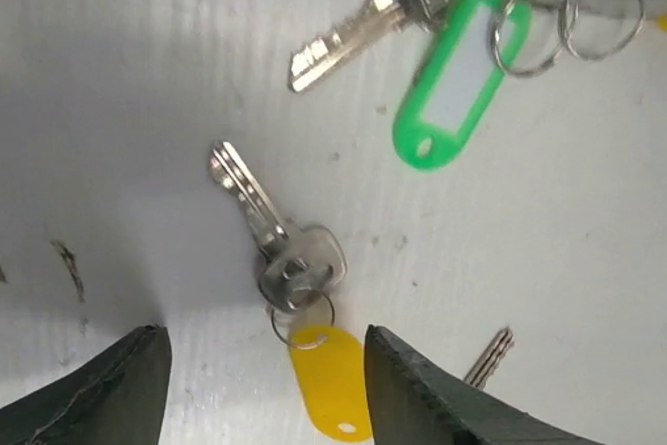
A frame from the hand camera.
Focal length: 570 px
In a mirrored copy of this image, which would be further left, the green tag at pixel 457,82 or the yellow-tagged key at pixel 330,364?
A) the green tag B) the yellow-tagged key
A) the green tag
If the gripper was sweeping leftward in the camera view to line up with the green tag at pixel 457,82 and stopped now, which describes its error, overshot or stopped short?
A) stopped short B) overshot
B) overshot
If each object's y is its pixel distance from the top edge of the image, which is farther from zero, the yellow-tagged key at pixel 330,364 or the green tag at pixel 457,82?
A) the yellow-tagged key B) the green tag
A) the yellow-tagged key
